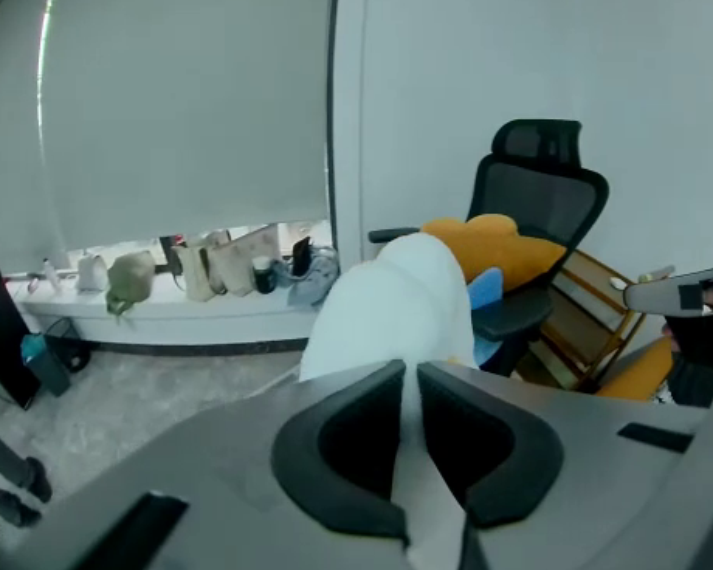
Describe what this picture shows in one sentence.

A wide-angle view past a dark gripper shows a room with a black mesh office chair, soft plush-looking items, and a window ledge lined with bags under a lowered blind.

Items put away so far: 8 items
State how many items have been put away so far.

8 items have been put away so far.

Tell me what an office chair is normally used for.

It is normally used for sitting on while working at a desk.

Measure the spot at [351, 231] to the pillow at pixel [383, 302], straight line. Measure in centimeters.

about 82.2 cm

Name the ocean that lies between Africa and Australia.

The Indian Ocean lies between Africa and Australia.

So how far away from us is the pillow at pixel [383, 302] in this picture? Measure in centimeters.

about 11.4 cm

